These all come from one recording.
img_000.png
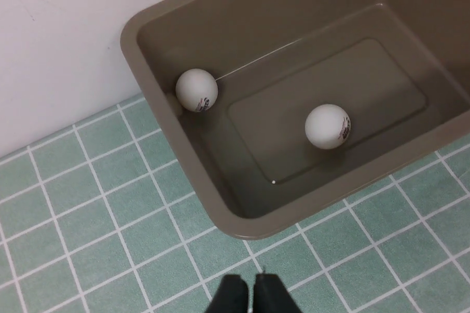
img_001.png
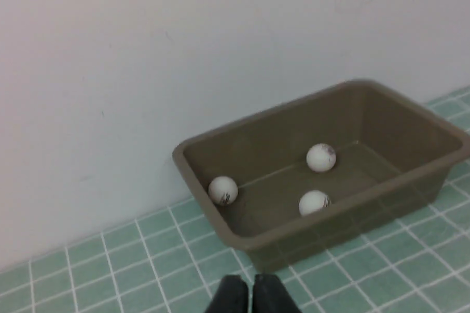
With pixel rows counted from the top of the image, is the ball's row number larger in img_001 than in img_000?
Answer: yes
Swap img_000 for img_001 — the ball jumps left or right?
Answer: right
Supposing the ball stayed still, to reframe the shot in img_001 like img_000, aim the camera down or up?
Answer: down
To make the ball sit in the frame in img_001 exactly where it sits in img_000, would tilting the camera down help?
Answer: yes
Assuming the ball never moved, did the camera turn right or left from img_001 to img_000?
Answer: right
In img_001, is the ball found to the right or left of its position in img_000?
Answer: right
